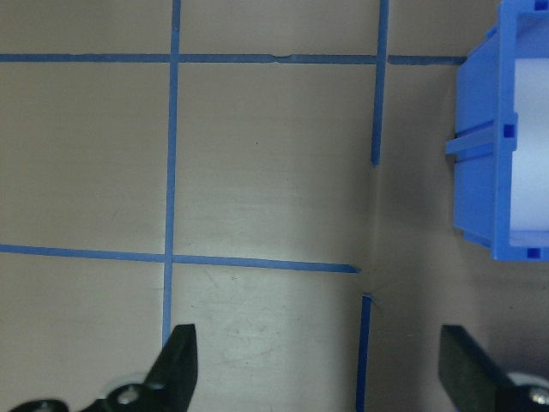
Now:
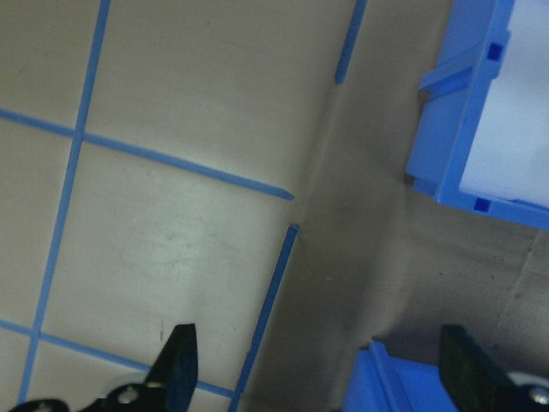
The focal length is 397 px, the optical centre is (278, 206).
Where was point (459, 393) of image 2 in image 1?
on the gripper
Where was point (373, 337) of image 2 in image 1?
hidden
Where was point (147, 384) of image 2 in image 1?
on the gripper
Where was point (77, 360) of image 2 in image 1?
out of view
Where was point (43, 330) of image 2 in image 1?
out of view
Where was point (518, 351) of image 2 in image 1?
out of view
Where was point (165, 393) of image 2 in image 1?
on the gripper
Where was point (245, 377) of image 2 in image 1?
out of view
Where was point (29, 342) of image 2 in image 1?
out of view
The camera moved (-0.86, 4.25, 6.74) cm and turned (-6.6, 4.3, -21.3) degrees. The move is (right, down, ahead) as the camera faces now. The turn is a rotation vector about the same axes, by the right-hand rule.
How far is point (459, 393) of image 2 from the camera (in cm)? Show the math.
Same point in image 1: it moves with the camera, so can't triangulate
Estimated depth ≈ 12.4 cm
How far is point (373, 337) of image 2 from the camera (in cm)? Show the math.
Same point in image 1: hidden, so can't triangulate
Estimated depth ≈ 39.0 cm
